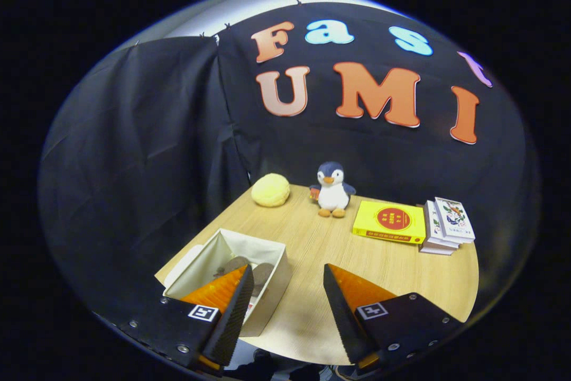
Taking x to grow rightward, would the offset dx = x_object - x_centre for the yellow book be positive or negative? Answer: Positive
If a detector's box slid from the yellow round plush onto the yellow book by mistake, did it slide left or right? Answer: Right
